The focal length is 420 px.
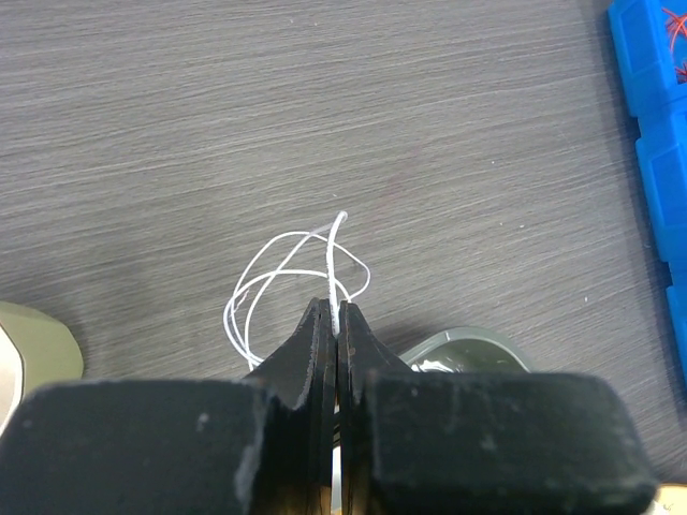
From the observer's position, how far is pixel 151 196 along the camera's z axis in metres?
0.307

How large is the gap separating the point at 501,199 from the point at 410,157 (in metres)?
0.093

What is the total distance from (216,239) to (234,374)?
3.93 inches

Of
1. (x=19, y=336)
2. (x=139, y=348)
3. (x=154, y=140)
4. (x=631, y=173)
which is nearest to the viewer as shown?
(x=19, y=336)

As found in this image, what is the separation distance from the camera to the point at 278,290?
1.047 ft

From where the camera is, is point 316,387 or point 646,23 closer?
point 316,387

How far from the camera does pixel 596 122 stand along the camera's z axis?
422 millimetres

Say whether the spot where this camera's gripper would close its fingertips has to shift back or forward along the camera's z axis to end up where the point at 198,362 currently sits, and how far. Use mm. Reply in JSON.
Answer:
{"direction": "forward", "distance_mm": 148}

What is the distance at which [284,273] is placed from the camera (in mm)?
321

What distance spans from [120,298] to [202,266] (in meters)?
0.059

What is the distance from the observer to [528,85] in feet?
1.340

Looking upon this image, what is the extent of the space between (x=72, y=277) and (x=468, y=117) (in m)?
0.347

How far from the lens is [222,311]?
0.307 metres

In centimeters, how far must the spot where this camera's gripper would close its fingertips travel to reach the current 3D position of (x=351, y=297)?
18.3

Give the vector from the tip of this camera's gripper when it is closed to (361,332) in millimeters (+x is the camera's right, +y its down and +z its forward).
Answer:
(8, 1, -39)

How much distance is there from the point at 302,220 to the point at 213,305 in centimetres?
9.3

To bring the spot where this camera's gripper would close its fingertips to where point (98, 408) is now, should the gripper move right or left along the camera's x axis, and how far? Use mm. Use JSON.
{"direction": "left", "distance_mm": 16}

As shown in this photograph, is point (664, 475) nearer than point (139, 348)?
No

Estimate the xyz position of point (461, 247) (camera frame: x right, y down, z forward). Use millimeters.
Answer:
(100, -11, 362)

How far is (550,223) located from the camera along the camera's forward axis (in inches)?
15.31

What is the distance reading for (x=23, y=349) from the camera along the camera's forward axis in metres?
0.184

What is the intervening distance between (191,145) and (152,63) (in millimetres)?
72

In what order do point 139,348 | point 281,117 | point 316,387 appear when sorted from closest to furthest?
point 316,387, point 139,348, point 281,117

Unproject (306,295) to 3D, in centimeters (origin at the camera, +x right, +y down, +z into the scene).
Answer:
(-2.9, 2.7, 32.4)

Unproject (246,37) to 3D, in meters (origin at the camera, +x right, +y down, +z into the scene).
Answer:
(-0.081, -0.184, 0.345)

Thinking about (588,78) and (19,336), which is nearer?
(19,336)

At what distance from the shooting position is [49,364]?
0.685 ft
